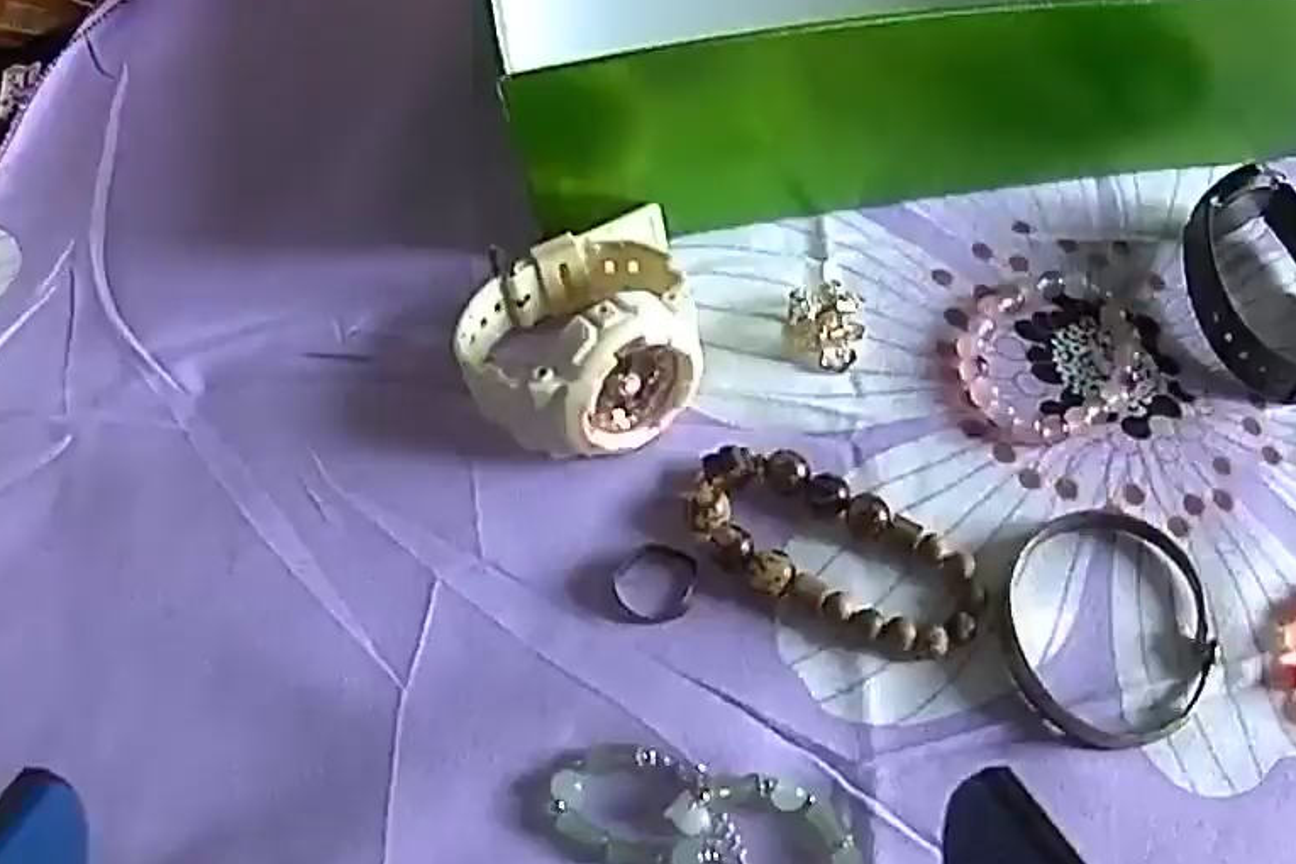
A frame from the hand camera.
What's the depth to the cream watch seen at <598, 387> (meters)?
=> Around 0.25 m.
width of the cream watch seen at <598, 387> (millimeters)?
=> Around 59 mm.
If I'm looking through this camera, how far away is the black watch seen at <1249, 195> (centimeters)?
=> Around 25 cm.
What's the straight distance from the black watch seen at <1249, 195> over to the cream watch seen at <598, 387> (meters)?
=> Around 0.21 m.
